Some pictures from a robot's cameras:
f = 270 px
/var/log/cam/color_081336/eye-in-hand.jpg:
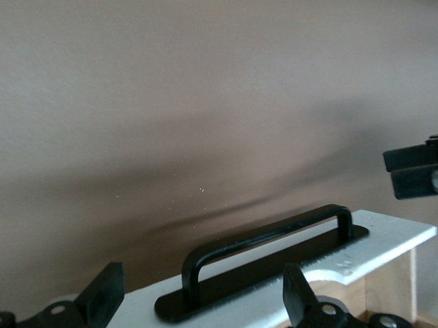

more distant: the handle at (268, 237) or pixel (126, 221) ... Pixel (126, 221).
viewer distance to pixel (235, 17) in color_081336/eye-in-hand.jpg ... 34.7 centimeters.
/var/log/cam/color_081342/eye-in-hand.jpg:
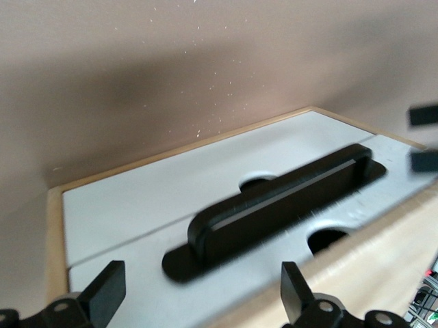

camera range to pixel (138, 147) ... 28.6 centimeters.
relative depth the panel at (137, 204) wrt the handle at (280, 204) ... 3.6 centimeters.
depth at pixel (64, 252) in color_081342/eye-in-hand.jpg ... 20.1 centimeters.
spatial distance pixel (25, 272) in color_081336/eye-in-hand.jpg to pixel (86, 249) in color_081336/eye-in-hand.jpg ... 5.3 centimeters.
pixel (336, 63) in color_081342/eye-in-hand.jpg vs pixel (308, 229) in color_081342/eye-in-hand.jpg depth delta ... 17.9 centimeters.
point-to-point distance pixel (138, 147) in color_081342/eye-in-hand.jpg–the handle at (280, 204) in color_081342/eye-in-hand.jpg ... 16.4 centimeters.
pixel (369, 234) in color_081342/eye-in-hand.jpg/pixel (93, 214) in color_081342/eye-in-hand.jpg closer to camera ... Pixel (369, 234) in color_081342/eye-in-hand.jpg.
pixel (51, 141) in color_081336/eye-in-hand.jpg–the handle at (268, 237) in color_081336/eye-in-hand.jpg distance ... 22.1 centimeters.
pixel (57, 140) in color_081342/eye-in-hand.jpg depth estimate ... 23.9 centimeters.
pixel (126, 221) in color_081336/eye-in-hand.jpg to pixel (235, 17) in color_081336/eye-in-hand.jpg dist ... 28.5 centimeters.
